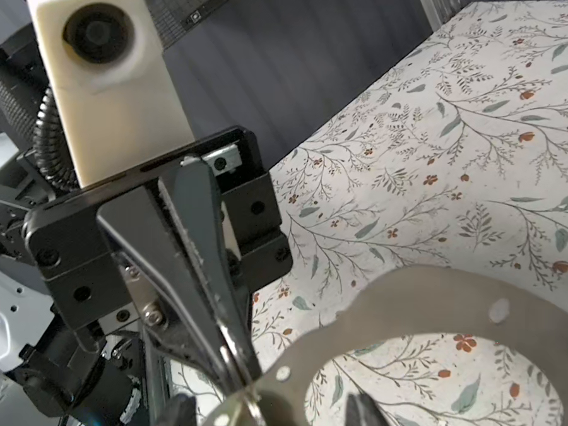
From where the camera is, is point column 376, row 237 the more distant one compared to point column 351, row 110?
Nope

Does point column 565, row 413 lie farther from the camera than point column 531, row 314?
Nope

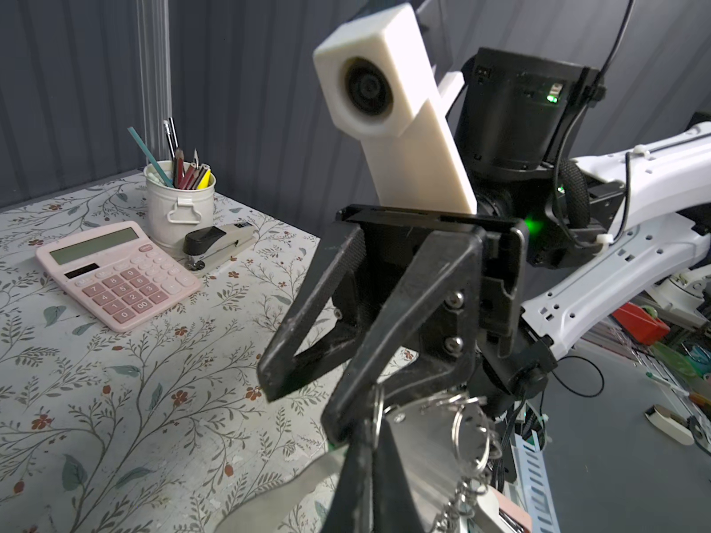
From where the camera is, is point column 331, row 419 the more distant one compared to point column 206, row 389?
Nope

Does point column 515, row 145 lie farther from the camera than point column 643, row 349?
Nope

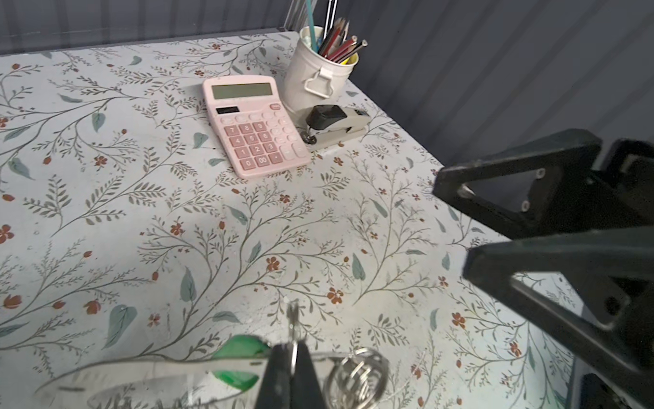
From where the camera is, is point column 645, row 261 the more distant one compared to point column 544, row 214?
Nope

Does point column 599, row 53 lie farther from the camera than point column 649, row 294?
Yep

